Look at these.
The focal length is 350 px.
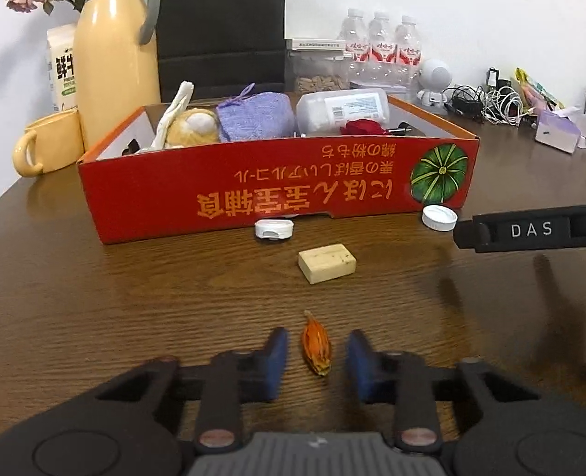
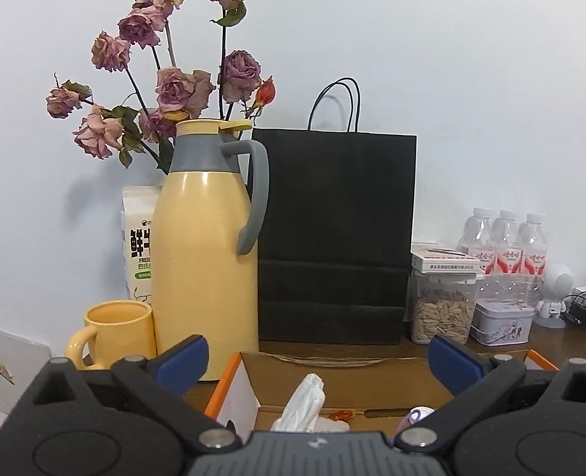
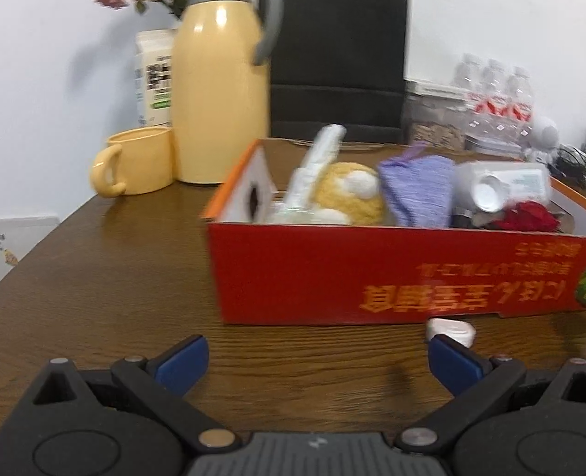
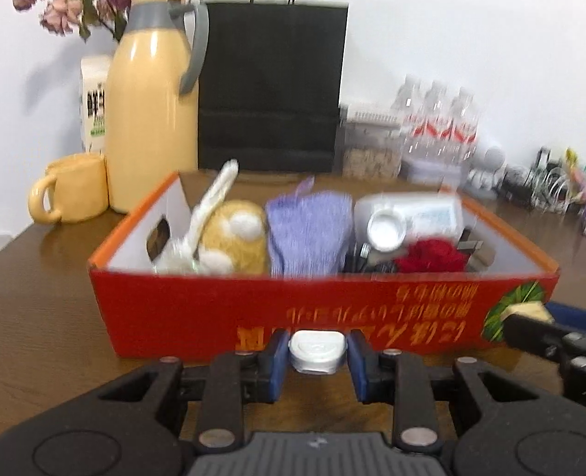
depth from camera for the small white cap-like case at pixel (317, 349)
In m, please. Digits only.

0.126

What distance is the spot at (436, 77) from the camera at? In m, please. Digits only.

0.627

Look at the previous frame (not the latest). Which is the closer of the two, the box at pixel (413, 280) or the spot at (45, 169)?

box at pixel (413, 280)

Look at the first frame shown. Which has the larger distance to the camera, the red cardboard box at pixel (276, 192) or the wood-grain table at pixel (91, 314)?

red cardboard box

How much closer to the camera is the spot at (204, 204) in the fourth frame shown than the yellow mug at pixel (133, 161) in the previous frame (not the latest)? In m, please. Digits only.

0.165

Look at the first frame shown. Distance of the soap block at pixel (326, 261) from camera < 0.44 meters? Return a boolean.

True

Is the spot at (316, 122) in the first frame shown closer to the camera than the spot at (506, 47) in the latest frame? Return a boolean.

True

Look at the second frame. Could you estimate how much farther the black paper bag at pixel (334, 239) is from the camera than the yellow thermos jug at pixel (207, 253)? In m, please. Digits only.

0.136

